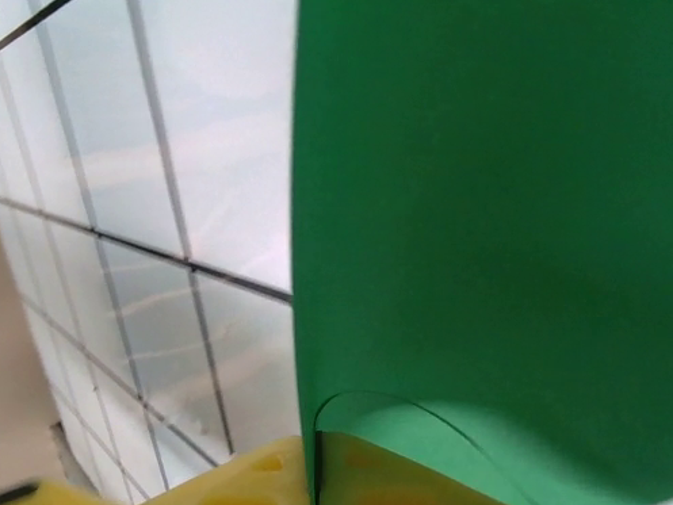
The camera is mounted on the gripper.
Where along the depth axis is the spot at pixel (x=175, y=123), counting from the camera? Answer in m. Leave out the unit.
0.167

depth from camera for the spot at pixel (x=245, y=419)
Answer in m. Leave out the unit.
0.196

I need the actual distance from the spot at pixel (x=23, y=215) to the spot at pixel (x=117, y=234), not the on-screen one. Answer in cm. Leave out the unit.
19.8

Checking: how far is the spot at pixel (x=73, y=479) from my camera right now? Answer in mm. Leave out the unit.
632

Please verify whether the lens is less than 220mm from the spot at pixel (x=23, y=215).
nope

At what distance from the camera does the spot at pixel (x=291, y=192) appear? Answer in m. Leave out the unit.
0.130

